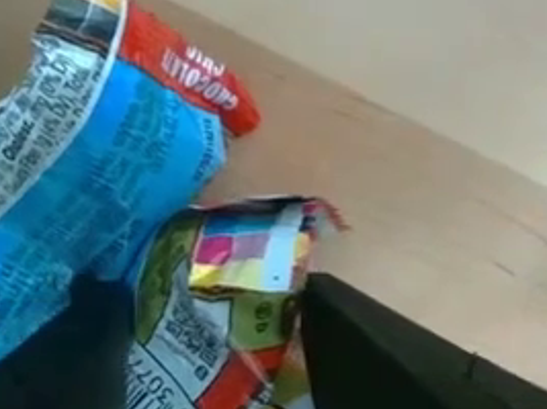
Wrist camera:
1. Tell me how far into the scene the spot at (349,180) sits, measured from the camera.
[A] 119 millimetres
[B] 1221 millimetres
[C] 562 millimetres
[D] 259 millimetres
A
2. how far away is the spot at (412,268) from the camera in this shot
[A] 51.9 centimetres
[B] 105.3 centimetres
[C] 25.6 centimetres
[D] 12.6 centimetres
D
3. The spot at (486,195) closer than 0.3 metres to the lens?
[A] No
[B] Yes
B
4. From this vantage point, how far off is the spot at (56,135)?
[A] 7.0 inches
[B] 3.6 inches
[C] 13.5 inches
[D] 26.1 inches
B
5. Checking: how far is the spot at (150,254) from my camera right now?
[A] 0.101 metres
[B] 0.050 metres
A
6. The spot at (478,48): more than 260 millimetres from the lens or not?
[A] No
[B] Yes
A
